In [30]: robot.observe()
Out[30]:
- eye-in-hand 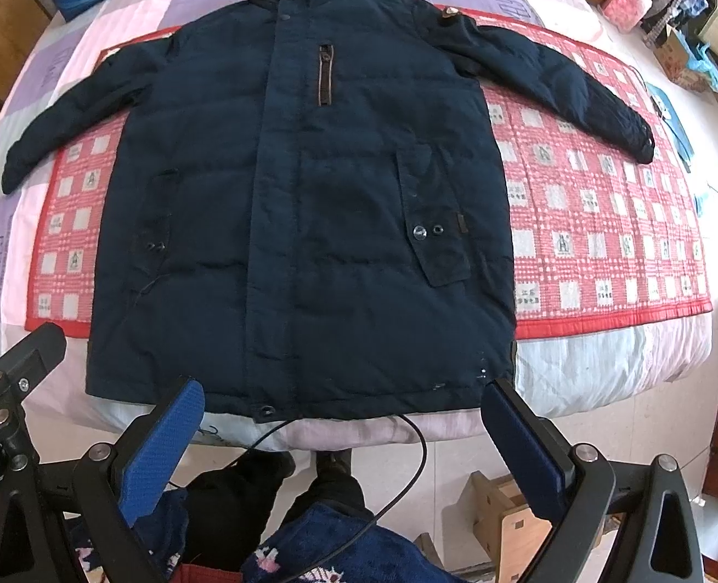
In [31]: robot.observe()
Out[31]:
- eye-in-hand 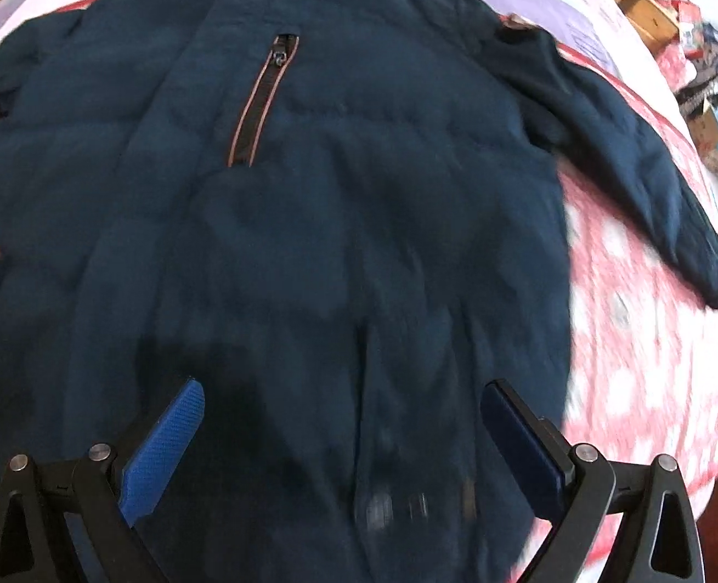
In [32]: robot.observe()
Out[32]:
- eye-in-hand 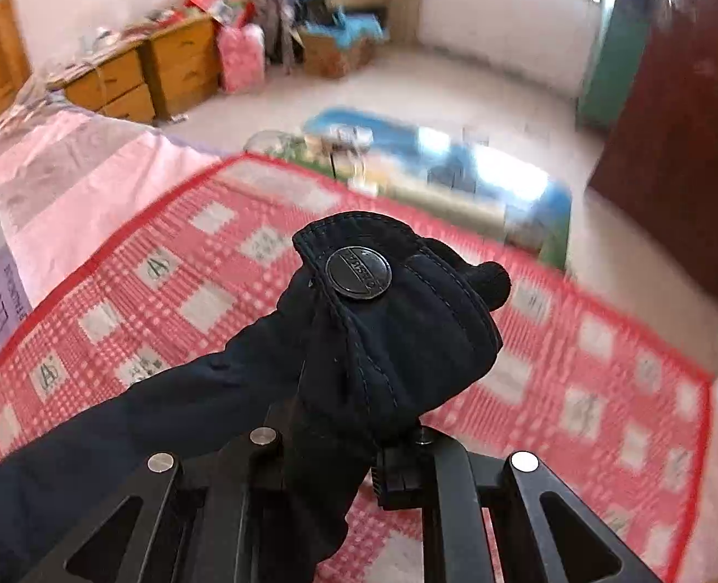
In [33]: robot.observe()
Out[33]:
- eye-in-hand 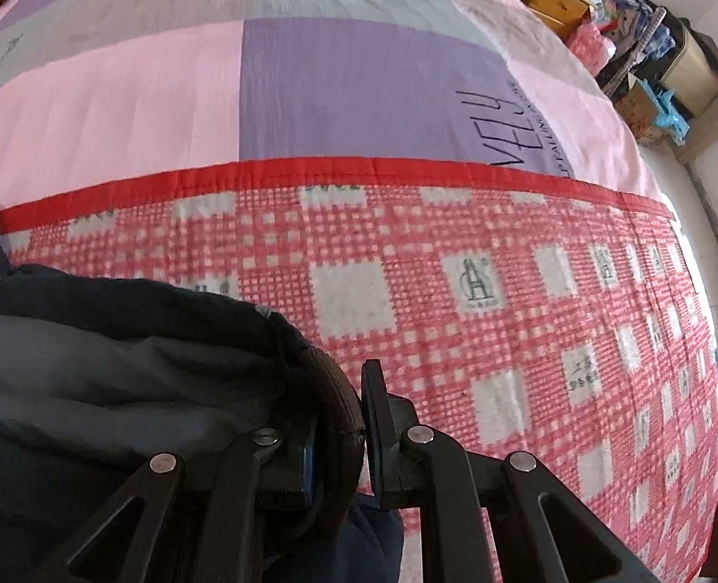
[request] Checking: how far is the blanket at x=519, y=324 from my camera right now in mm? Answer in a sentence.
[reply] Judging by eye, the blanket at x=519, y=324 is 197 mm from the camera.
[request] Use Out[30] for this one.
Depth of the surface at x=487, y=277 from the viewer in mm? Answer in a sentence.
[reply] The z-distance from the camera to the surface at x=487, y=277 is 391 mm.
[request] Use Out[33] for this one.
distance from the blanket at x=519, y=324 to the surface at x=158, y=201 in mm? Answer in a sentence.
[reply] The vector from the blanket at x=519, y=324 to the surface at x=158, y=201 has a length of 235 mm.
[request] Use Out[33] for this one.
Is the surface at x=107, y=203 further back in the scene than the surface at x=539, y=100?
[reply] no
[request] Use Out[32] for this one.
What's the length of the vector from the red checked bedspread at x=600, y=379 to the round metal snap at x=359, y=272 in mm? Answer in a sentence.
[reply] The distance from the red checked bedspread at x=600, y=379 to the round metal snap at x=359, y=272 is 256 mm.
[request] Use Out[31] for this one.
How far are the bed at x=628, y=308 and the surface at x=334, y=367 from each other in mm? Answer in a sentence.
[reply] The 3D distance between the bed at x=628, y=308 and the surface at x=334, y=367 comes to 282 mm.
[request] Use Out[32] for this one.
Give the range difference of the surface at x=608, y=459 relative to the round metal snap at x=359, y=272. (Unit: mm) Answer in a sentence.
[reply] The camera's distance to the surface at x=608, y=459 is greater than its distance to the round metal snap at x=359, y=272 by 88 mm.
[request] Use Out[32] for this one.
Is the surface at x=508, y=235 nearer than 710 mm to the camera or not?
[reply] yes
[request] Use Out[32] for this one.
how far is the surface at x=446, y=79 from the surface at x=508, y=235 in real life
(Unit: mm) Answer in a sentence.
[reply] A string stretched from the surface at x=508, y=235 to the surface at x=446, y=79 would measure 1941 mm.
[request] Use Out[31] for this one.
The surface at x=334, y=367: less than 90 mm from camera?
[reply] no
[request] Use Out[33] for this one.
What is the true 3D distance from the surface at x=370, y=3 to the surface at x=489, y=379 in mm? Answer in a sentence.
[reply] The surface at x=370, y=3 and the surface at x=489, y=379 are 419 mm apart.
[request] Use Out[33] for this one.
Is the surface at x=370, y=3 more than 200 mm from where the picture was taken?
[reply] yes
